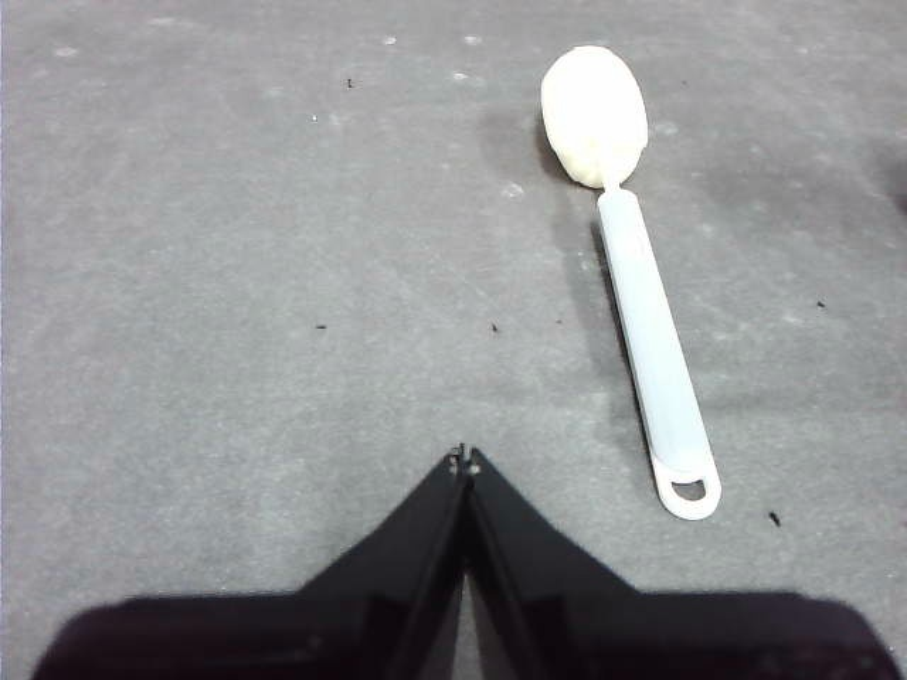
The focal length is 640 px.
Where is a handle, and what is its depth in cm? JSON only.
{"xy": [675, 431], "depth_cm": 21.8}
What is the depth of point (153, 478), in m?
0.21
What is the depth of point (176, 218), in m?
0.32
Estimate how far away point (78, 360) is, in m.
0.25
